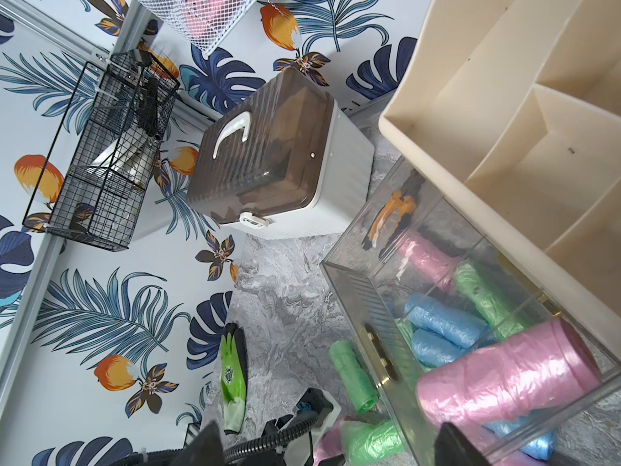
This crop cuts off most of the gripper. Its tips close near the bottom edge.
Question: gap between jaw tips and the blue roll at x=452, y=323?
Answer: 12.2 inches

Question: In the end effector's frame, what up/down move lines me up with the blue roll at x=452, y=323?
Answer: 5.2 inches down

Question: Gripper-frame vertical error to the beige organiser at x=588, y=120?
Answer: 3.2 inches up

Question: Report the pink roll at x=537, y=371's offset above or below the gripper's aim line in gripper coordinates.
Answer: 1.3 inches down

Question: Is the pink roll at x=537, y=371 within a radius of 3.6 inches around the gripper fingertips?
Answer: no

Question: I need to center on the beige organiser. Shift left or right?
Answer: right

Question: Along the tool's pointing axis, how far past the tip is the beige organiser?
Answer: 3.0 inches

